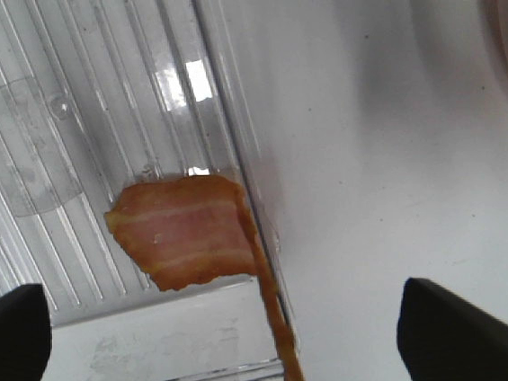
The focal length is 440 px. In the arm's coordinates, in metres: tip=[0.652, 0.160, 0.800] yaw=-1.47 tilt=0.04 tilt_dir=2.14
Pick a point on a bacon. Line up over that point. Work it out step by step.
Bacon: at (186, 234)
Where the gripper would land: (226, 216)
Error right in the picture ≈ -0.017 m
Error up in the picture ≈ -0.008 m
Picture right, in the arm's axes = (cos(yaw), sin(yaw)) = (cos(-1.47), sin(-1.47)) = (0.101, -0.995)
Picture up, in the arm's axes = (-sin(yaw), cos(yaw)) = (0.995, 0.101)
Move = error right × picture right + error up × picture up = -0.017 × (0.101, -0.995) + (-0.008) × (0.995, 0.101) = (-0.010, 0.016) m
Goal = tip + move = (0.652, 0.160) + (-0.010, 0.016) = (0.642, 0.176) m
Length of the move = √((-0.010)² + 0.016²) = 0.019 m
Already lined up (within 0.02 m)? 0.019 < 0.02, so yes
